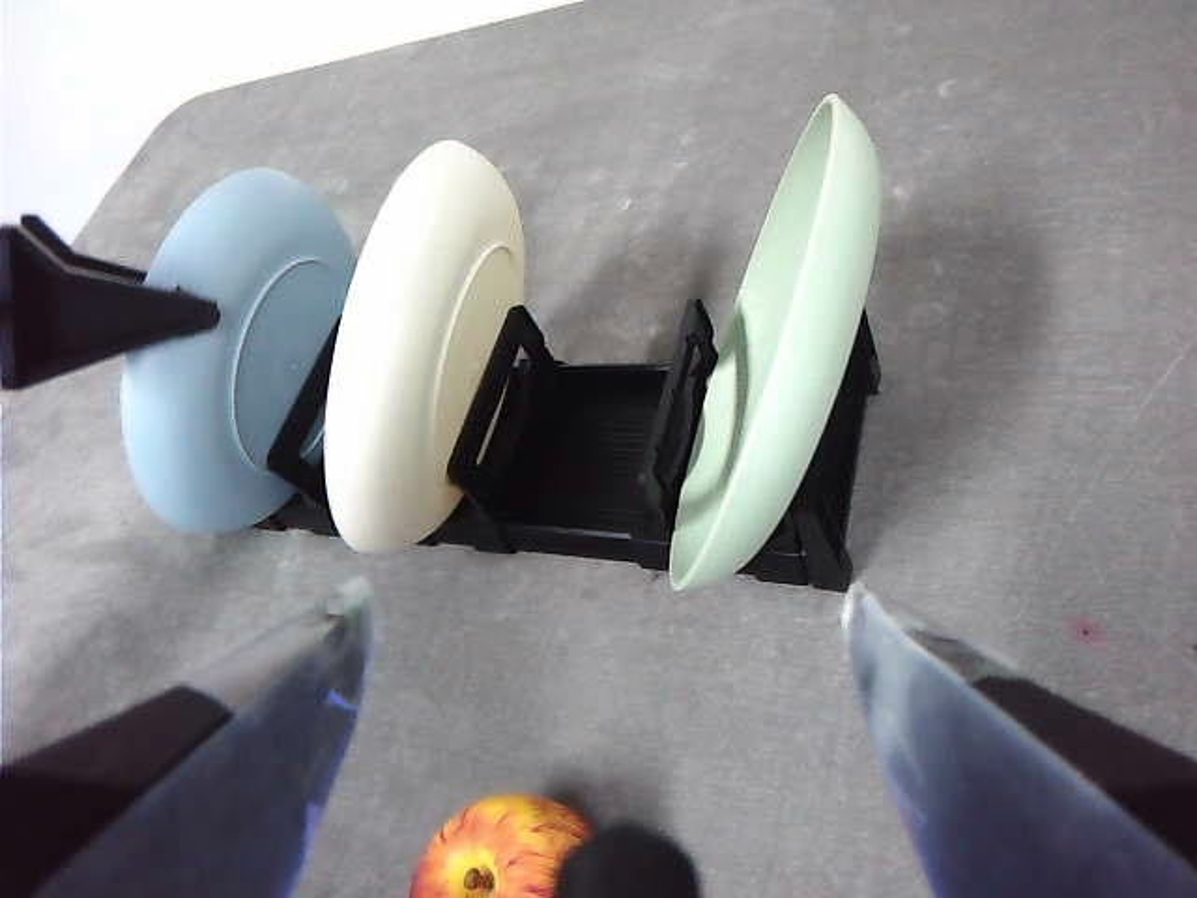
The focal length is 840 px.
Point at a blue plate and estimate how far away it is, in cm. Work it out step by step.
Pixel: (225, 373)
Edges: (183, 528), (276, 171)
Size in the image = sqrt((276 - 183)^2 + (528 - 171)^2) = 369 px
Real size ≈ 18.7 cm
Distance = focal length * real size / size in the image = 840 * 18.7 / 369 = 42.6 cm
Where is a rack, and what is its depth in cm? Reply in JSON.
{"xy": [601, 451], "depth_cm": 46.5}
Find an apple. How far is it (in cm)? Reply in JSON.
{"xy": [496, 854], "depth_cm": 30.5}
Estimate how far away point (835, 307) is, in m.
0.252
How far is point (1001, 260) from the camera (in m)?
0.432
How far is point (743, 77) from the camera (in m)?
0.595
